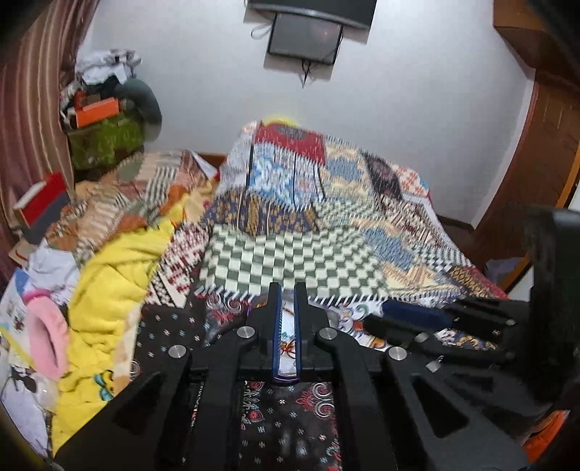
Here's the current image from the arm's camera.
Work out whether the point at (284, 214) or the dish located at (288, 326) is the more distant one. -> The point at (284, 214)
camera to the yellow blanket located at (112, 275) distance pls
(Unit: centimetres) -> 26.5 cm
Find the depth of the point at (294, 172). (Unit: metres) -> 0.606 m
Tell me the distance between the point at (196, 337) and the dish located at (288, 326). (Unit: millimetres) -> 102 mm
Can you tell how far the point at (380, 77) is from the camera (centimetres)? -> 108.2 cm
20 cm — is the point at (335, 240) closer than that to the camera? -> No
